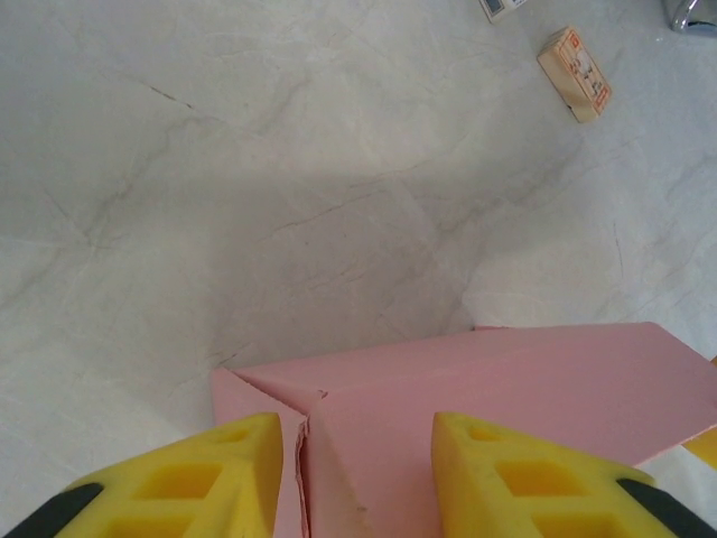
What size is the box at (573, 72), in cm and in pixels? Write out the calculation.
Actual size ≈ 6.3 cm
Edge pixels: (551, 37), (600, 114)
Apparent size = sqrt((600 - 551)^2 + (114 - 37)^2) = 91 px
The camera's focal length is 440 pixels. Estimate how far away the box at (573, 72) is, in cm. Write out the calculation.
Depth = focal length * actual size / apparent size = 440 * 6.3 / 91 = 30.5 cm
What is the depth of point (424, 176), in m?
0.246
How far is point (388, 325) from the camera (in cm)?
23.1
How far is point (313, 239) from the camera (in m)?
0.213
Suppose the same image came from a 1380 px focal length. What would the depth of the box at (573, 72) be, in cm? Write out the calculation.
Depth = focal length * actual size / apparent size = 1380 * 6.3 / 91 = 95.5 cm
